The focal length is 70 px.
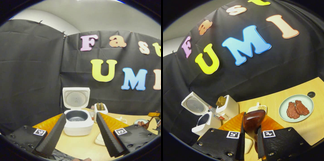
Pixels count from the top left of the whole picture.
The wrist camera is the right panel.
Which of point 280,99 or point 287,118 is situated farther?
point 280,99

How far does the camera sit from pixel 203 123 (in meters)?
0.499

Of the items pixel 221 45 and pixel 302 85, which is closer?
pixel 302 85

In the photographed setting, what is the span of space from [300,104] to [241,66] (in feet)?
1.829

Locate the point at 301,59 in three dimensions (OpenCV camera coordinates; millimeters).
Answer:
(472, -200, 425)

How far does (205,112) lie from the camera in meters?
0.570

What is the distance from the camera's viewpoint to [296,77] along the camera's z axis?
51.5 cm

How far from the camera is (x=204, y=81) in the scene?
81.8 centimetres

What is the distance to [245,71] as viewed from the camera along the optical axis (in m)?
0.650

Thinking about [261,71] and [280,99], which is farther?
[261,71]

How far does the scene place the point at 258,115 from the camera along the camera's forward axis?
0.251ft

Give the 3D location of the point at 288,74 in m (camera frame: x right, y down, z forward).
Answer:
(0.393, -0.059, 0.535)

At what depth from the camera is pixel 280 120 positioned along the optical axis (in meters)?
0.304

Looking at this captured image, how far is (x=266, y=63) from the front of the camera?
560mm

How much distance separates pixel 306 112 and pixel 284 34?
62.3 cm

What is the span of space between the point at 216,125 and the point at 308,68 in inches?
37.63

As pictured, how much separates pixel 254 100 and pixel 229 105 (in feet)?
0.776
